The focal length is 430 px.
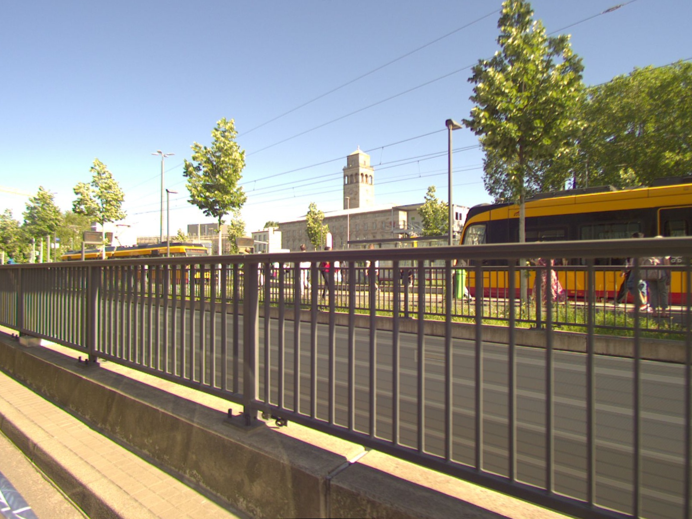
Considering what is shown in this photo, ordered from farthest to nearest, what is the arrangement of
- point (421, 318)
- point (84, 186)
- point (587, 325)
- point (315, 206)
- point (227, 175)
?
point (315, 206) > point (84, 186) > point (227, 175) > point (421, 318) > point (587, 325)

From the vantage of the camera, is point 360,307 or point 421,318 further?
point 360,307

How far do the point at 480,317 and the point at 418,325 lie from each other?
1149 mm

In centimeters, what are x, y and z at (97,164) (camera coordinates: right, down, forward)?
(-1237, -458, 2096)

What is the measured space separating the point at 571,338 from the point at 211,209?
1196 centimetres

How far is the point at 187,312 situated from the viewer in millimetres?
13154

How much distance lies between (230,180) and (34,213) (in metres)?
21.1

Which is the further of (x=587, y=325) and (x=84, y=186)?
(x=84, y=186)

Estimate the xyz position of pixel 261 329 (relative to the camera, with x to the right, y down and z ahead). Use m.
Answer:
(-2.18, 1.75, 10.97)

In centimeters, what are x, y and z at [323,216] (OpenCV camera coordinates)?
(-177, -316, 3294)

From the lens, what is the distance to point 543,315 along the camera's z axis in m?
6.97

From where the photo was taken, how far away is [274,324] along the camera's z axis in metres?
10.7

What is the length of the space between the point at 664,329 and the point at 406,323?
13.4 feet

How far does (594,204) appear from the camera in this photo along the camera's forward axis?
12115mm

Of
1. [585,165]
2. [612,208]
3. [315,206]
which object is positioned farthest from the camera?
[585,165]

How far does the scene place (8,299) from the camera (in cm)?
595

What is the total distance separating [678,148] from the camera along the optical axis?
35939mm

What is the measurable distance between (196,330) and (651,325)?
11.1m

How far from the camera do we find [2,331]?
254 inches

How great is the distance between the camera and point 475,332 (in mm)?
7487

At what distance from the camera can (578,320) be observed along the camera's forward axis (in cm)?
782

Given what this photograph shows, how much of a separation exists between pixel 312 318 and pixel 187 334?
5365 mm

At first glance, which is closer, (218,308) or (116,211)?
(218,308)
